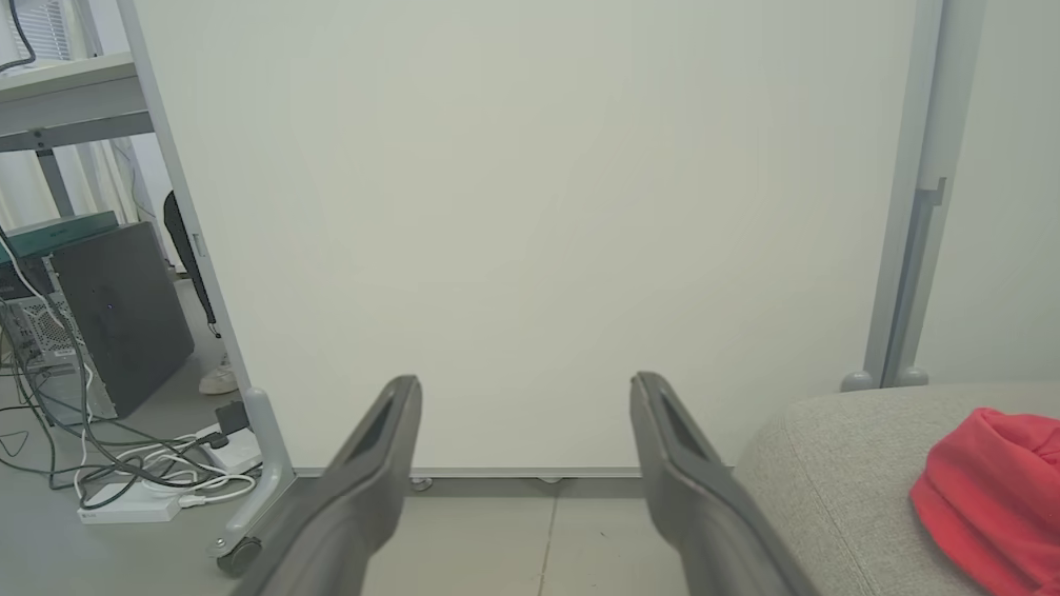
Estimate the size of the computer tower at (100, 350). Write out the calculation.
Real span ≈ 44.5 cm
Opposite edges: (63, 246), (124, 416)
Apparent span = √((124 - 63)² + (416 - 246)²) = 181 px
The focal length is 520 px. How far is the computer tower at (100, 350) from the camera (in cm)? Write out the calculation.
Distance = focal length × real span / apparent span = 520 × 44.5 / 181 = 127.8 cm
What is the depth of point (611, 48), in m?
0.60
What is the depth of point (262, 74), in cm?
65.7
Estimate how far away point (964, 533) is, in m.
0.26
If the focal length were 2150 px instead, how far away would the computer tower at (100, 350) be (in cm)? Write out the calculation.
Distance = focal length × real span / apparent span = 2150 × 44.5 / 181 = 528.6 cm
